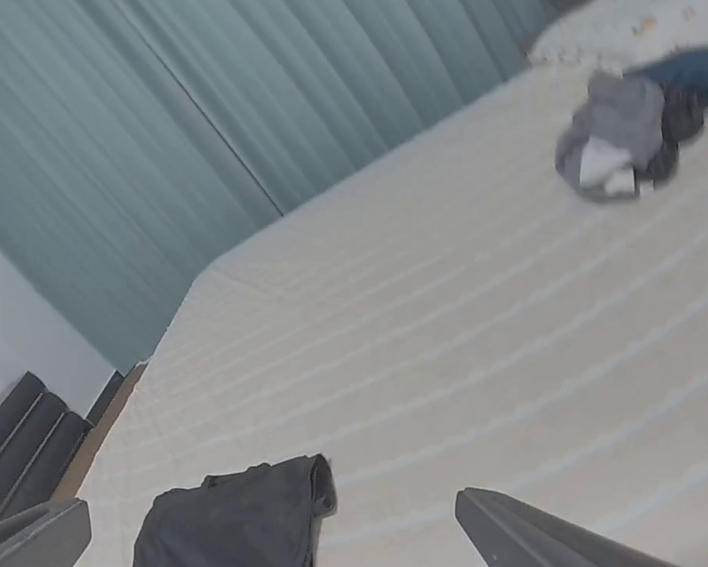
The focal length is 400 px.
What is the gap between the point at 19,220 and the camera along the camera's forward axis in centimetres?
183.4

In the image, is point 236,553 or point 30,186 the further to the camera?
point 30,186

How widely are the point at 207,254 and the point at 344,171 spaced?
0.839m

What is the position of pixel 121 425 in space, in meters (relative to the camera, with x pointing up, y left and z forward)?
(-0.368, 0.585, 0.883)

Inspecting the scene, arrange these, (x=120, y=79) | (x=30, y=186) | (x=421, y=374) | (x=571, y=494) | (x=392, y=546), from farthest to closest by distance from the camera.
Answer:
1. (x=30, y=186)
2. (x=120, y=79)
3. (x=421, y=374)
4. (x=392, y=546)
5. (x=571, y=494)

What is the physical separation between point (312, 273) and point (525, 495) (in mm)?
744

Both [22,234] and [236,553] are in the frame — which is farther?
[22,234]

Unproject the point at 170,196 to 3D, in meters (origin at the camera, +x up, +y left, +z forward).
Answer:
(0.450, 0.906, 1.862)

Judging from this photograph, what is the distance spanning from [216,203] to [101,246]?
76.0cm

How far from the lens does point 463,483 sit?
0.399 metres

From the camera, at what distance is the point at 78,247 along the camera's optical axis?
196.2 centimetres

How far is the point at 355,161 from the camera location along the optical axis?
1.836 m

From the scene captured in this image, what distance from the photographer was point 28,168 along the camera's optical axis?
169.0cm

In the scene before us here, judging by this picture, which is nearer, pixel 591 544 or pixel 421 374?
pixel 591 544

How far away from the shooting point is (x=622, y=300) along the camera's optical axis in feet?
1.533

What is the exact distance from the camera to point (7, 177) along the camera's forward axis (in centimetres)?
170.0

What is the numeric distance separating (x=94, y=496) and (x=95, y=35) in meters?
1.869

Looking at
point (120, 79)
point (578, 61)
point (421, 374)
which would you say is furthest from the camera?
point (120, 79)

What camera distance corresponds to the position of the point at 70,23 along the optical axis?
1.361 metres

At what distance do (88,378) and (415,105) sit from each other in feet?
8.052

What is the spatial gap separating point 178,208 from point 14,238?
1159mm

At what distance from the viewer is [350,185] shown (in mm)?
1444

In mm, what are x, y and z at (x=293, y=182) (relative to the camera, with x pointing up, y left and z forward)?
(479, 276, 1867)
